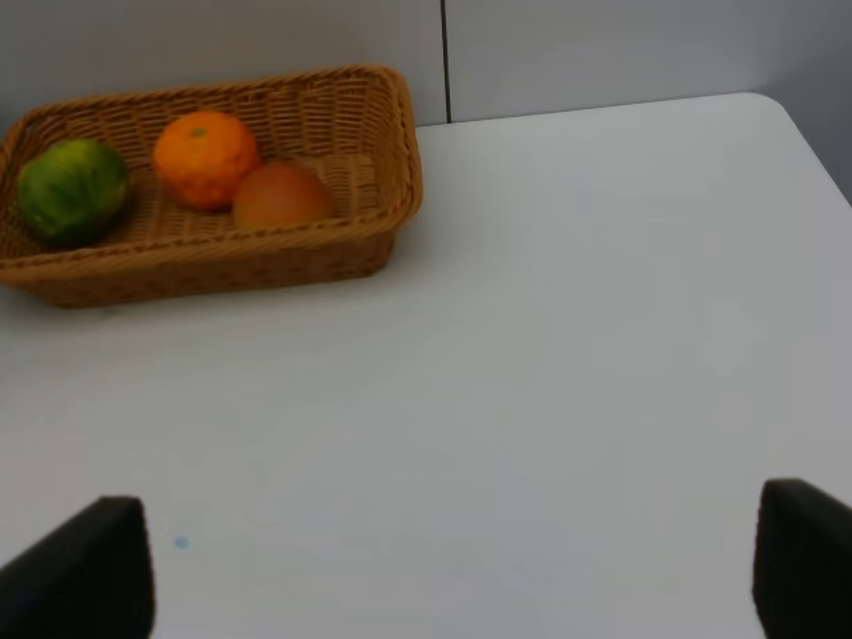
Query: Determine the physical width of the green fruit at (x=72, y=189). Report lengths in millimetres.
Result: Something like 77 mm.
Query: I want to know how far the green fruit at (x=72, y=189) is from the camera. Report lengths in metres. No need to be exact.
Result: Around 0.53 m.
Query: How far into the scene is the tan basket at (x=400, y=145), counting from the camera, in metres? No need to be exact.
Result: It's about 0.55 m away.
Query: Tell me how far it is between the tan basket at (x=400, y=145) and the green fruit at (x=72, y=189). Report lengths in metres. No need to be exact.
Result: 0.22 m or so.
